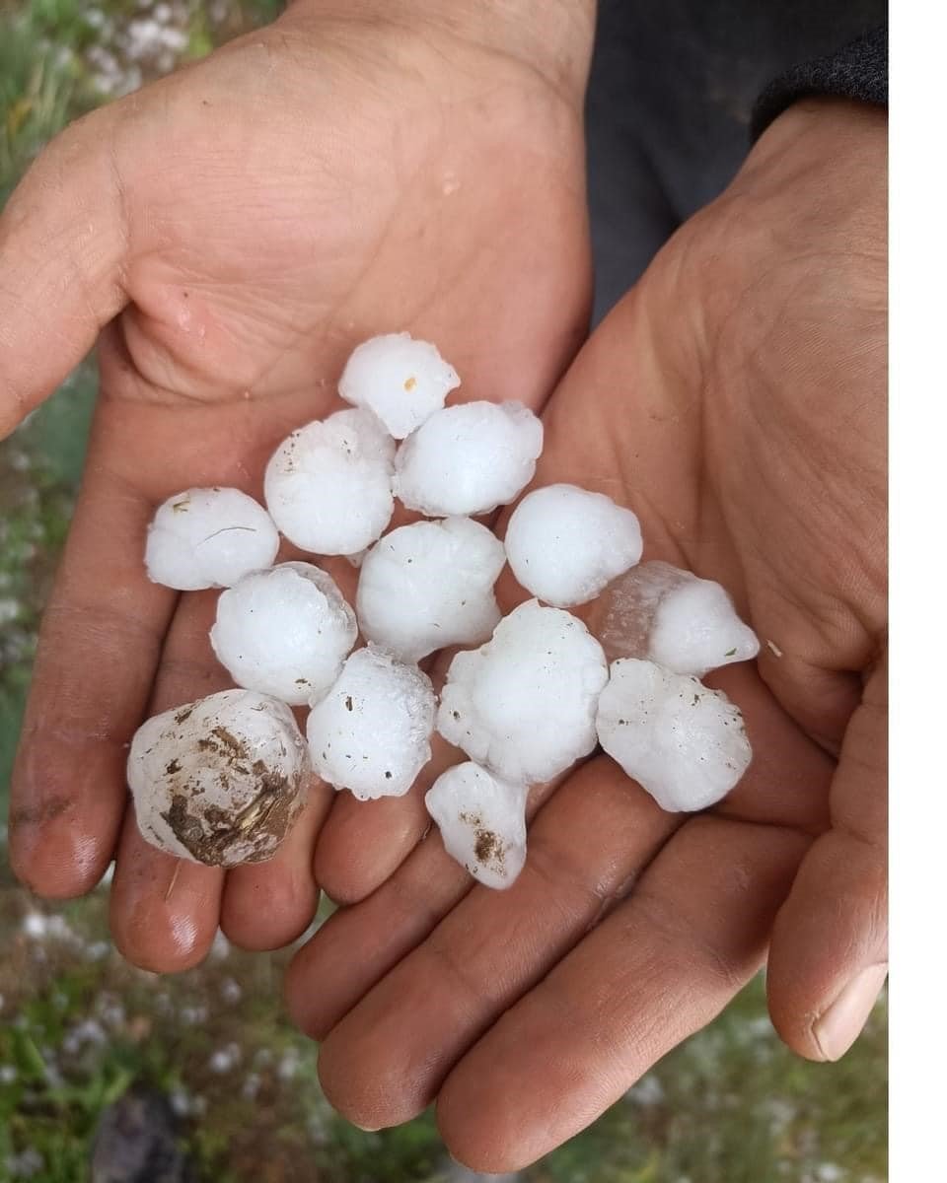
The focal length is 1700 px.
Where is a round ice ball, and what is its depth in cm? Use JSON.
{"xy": [527, 694], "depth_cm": 28.0}
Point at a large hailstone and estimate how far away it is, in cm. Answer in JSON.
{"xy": [218, 777], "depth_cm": 26.8}
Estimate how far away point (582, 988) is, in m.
0.26
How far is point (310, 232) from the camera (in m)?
0.30
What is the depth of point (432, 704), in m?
0.29
